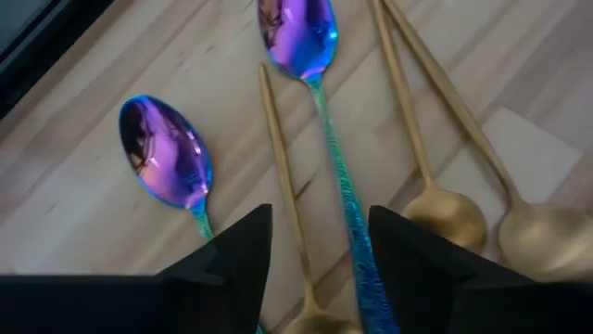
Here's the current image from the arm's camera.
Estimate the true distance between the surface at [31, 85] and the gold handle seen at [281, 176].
approx. 18.7cm
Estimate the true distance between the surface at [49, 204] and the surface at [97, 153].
approx. 4.1cm
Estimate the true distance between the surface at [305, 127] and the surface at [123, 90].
approx. 11.7cm
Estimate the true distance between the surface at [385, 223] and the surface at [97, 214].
approx. 16.1cm
